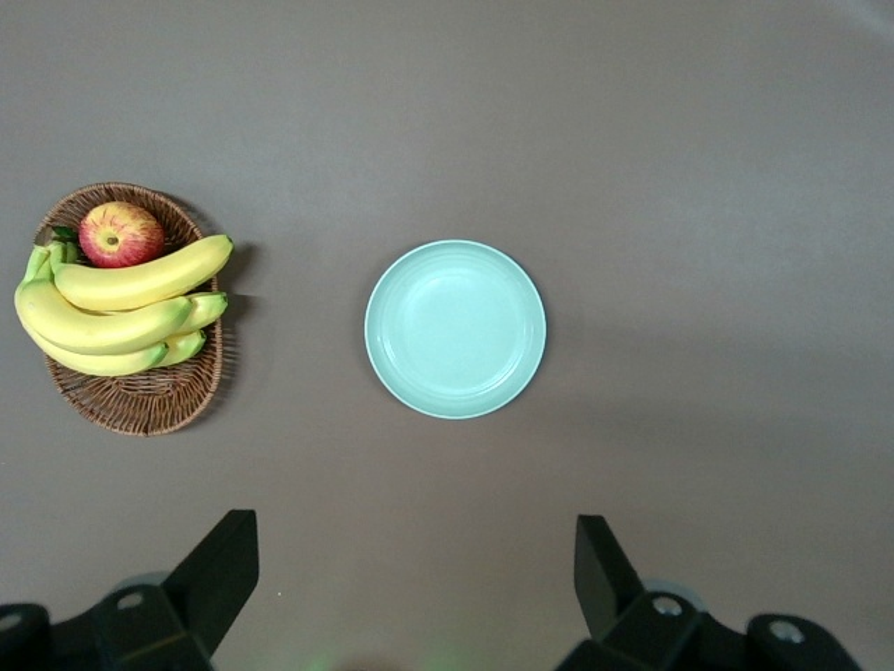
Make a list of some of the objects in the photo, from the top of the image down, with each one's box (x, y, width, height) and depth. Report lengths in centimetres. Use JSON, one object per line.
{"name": "brown wicker basket", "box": [35, 182, 189, 254], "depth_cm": 63.3}
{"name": "red apple", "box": [78, 201, 87, 67], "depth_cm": 53.7}
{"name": "yellow banana", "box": [53, 235, 180, 75], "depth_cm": 53.8}
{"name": "turquoise plate", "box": [365, 240, 181, 179], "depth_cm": 61.2}
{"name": "yellow banana", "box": [15, 245, 176, 110], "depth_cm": 52.3}
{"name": "yellow banana", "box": [176, 291, 52, 45], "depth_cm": 55.9}
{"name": "yellow banana", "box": [22, 323, 147, 54], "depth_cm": 55.3}
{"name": "yellow banana", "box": [154, 330, 51, 38], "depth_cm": 57.6}

